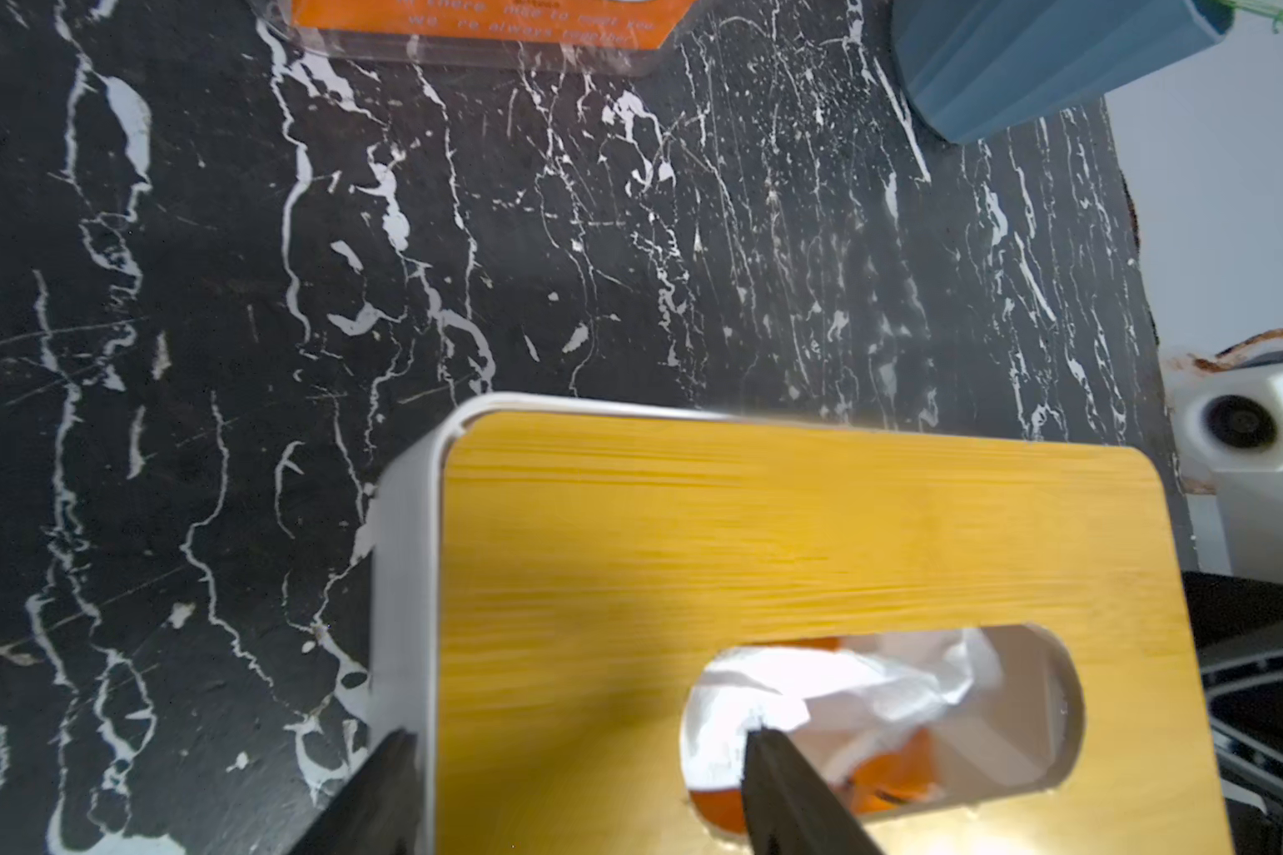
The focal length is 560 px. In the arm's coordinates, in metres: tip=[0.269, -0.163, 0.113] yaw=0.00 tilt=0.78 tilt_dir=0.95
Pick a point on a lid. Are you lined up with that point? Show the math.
Lid: at (803, 544)
Where the gripper would land, going straight down: (590, 759)
Gap right in the picture ≈ 0.051 m
Gap up in the picture ≈ 0.034 m
Picture right, in the arm's axes = (cos(yaw), sin(yaw)) = (cos(0.00), sin(0.00)) = (1.000, 0.000)
Picture up, in the arm's axes = (-sin(yaw), cos(yaw)) = (0.000, 1.000)
Move = gap right × picture right + gap up × picture up = 0.051 × (1.000, 0.000) + 0.034 × (0.000, 1.000) = (0.051, 0.034) m
New position = tip + move = (0.269, -0.163) + (0.051, 0.034) = (0.320, -0.129) m
Distance to move = √(0.051² + 0.034²) = 0.061 m
Lined up (within 0.02 m)? 0.061 ≥ 0.02, so no
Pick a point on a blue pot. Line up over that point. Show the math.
Blue pot: at (1018, 34)
Where the gripper would land, going straight down: (590, 759)
Gap right in the picture ≈ 0.276 m
Gap up in the picture ≈ 0.277 m
Picture right, in the arm's axes = (cos(yaw), sin(yaw)) = (cos(0.00), sin(0.00)) = (1.000, 0.000)
Picture up, in the arm's axes = (-sin(yaw), cos(yaw)) = (0.000, 1.000)
Move = gap right × picture right + gap up × picture up = 0.276 × (1.000, 0.000) + 0.277 × (0.000, 1.000) = (0.276, 0.277) m
New position = tip + move = (0.269, -0.163) + (0.276, 0.277) = (0.545, 0.114) m
Distance to move = √(0.276² + 0.277²) = 0.391 m
Lined up to begin with (within 0.02 m)? 0.391 ≥ 0.02, so no
